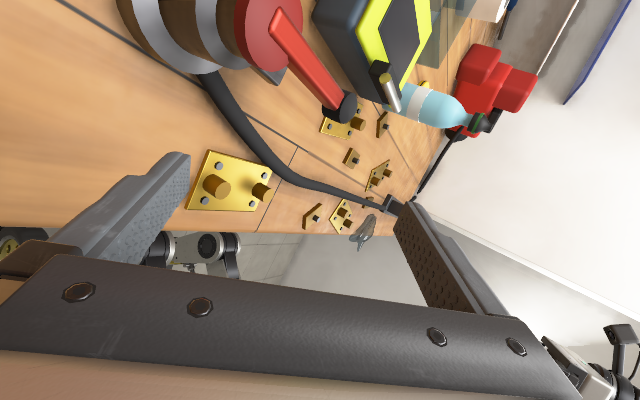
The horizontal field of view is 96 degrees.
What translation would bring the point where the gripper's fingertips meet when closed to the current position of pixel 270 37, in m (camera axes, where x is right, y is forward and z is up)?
(-0.015, -0.004, 0.080)

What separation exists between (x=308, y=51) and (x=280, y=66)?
21 millimetres

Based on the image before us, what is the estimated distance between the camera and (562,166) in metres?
1.07

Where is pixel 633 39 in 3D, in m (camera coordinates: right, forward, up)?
(1.116, 1.035, 0.571)

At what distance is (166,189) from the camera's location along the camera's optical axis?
0.11m

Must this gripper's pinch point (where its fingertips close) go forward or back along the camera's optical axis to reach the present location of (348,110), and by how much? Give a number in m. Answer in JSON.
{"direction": "forward", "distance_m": 0.082}

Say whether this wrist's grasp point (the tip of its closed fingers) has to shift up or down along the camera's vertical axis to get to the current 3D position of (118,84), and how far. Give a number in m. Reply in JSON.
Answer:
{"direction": "up", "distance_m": 0.069}

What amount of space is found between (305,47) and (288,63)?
13 mm

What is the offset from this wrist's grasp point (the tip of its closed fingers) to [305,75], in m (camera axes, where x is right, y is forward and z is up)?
(0.001, 0.031, 0.076)

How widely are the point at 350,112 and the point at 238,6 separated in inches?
4.78

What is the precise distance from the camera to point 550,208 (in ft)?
3.52

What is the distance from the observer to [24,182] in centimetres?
16.5

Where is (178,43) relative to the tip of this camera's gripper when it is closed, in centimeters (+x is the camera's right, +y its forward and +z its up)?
(-7.5, 2.2, 9.1)

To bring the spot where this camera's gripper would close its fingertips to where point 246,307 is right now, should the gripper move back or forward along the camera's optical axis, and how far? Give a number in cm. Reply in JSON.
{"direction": "back", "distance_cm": 9.4}

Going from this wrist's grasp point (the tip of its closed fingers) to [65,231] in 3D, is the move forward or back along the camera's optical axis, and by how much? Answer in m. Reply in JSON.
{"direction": "back", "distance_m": 0.074}

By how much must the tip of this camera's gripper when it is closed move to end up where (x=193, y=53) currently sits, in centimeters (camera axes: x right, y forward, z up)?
(-6.7, 2.5, 8.7)

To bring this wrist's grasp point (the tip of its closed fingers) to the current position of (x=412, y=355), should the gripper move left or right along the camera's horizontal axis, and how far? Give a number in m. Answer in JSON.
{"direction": "right", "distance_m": 0.028}

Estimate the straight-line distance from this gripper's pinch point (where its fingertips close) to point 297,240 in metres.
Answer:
2.22

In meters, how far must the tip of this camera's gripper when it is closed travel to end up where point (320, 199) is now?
0.35

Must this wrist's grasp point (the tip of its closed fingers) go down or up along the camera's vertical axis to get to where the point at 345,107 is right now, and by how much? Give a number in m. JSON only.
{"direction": "up", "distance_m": 0.071}
